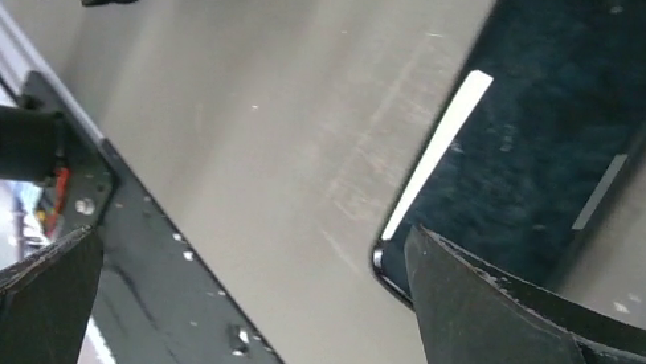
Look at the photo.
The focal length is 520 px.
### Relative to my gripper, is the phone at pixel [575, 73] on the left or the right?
right

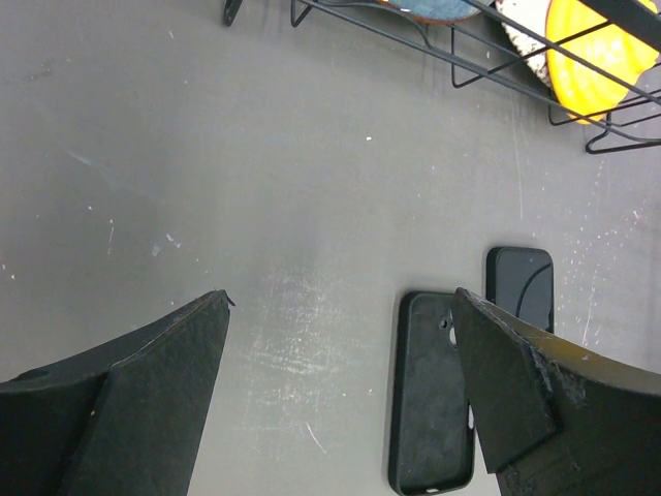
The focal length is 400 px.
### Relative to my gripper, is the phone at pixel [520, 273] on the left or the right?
right

